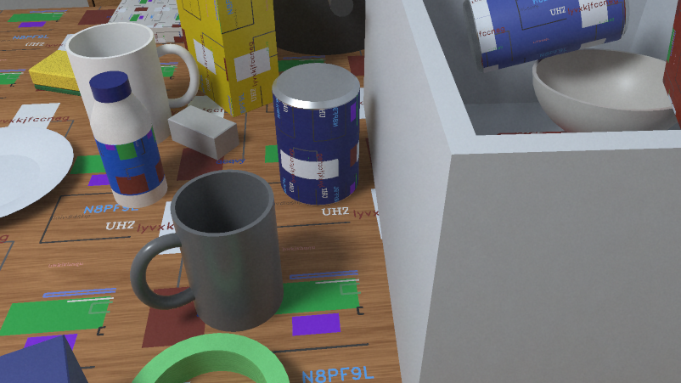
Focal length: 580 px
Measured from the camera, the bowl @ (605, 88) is 516 mm away.
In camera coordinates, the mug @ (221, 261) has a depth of 374 mm.
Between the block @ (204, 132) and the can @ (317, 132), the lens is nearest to the can.
